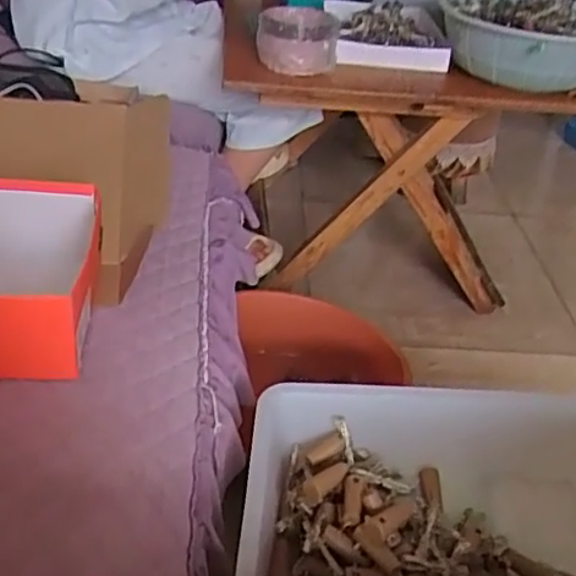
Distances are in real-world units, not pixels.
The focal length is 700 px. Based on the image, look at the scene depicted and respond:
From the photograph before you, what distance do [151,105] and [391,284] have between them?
31.35 inches

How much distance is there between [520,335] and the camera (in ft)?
4.737

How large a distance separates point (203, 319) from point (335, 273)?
2.850ft

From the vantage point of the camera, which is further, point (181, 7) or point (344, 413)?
point (181, 7)

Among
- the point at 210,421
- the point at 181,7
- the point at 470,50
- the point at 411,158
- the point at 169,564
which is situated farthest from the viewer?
the point at 181,7

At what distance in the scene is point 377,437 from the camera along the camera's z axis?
73.2 centimetres

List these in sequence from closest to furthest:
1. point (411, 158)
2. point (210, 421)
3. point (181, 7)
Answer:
point (210, 421) → point (411, 158) → point (181, 7)

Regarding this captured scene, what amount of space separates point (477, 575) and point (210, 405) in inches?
11.47

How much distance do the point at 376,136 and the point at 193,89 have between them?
1.141 feet

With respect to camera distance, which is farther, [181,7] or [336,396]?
[181,7]

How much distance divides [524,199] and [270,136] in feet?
2.880

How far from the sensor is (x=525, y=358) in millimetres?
1413

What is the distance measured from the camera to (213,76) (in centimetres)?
124.1

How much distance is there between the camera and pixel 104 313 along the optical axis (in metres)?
0.727

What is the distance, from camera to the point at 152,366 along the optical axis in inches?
27.17

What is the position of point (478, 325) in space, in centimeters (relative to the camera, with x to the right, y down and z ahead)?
(41.2, 8.2, 150.3)

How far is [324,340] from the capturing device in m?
1.186

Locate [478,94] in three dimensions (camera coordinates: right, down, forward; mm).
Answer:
(304, -308, 1103)

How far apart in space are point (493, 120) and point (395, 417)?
1165 mm

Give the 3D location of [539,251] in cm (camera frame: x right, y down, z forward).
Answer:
(66.4, -9.7, 183.0)

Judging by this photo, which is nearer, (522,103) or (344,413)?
(344,413)

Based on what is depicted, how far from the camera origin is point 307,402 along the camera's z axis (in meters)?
0.711

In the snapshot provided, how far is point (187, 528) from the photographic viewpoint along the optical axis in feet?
1.906
